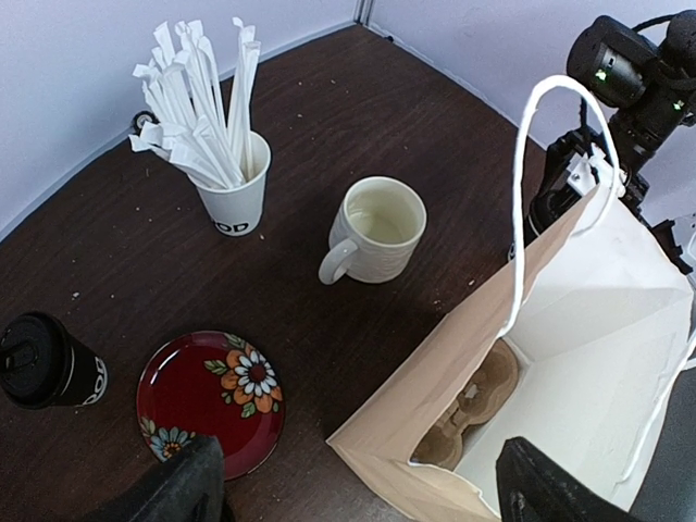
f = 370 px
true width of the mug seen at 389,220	3.6 inches
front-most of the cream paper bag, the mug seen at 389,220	the cream paper bag
